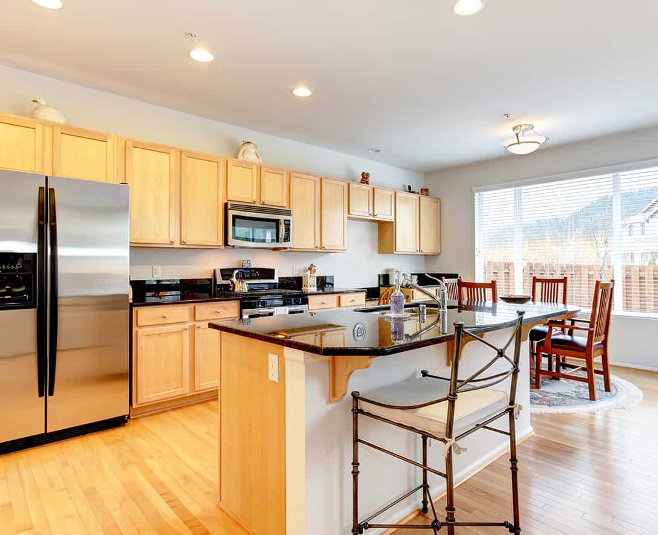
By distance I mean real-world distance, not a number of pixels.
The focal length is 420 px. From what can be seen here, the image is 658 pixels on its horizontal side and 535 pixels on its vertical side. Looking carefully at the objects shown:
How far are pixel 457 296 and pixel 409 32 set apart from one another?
300cm

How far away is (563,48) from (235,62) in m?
2.33

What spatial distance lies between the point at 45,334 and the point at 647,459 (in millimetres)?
3976

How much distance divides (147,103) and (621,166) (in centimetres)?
522

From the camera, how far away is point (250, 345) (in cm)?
188

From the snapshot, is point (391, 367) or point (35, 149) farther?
point (35, 149)

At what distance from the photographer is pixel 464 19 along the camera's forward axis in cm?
255

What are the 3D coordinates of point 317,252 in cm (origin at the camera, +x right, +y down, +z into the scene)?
(-15, -19, 538)

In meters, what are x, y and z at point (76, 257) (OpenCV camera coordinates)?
(-1.78, -0.07, 2.94)

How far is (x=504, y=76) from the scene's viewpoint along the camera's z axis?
10.9ft

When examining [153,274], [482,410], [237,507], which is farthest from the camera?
[153,274]

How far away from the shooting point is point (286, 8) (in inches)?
96.2

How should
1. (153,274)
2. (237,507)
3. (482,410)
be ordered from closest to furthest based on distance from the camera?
(482,410) < (237,507) < (153,274)

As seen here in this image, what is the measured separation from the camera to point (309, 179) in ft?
15.9

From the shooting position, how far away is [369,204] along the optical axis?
559 cm

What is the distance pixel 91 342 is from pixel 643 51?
4.45 m

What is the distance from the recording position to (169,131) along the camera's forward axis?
407 cm

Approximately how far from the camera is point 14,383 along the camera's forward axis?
273 cm

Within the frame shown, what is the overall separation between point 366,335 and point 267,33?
2132mm

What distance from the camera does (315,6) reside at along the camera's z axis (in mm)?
2424

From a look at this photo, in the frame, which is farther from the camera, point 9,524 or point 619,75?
point 619,75

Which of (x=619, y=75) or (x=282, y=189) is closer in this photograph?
(x=619, y=75)

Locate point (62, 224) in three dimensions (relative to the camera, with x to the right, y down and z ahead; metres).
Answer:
(-1.84, -0.30, 2.88)
